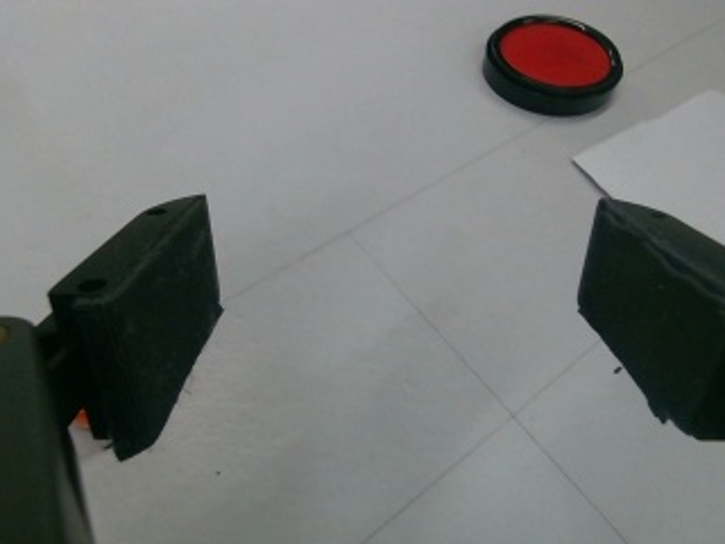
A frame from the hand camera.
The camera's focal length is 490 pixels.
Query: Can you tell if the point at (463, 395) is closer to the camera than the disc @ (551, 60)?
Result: Yes.
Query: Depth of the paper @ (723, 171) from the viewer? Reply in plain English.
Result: Looks like 0.221 m.
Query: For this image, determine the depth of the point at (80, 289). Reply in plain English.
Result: Depth: 0.072 m.
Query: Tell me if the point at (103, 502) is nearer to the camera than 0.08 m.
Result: No.
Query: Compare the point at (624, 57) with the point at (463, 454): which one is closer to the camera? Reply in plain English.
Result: The point at (463, 454), by the look of it.
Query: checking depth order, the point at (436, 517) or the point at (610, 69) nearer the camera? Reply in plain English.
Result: Looks like the point at (436, 517).
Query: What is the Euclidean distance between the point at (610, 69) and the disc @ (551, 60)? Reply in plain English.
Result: I get 0.029 m.
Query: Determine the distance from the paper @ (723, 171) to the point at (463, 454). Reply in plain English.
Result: About 0.183 m.
